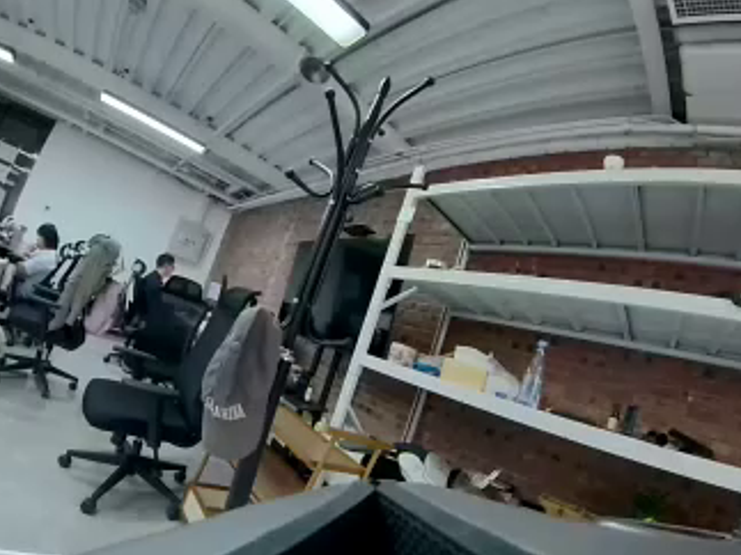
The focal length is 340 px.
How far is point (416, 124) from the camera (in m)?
2.53
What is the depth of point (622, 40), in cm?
121.5
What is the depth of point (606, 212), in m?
1.19
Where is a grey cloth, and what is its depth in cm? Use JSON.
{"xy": [242, 368], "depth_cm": 57.9}
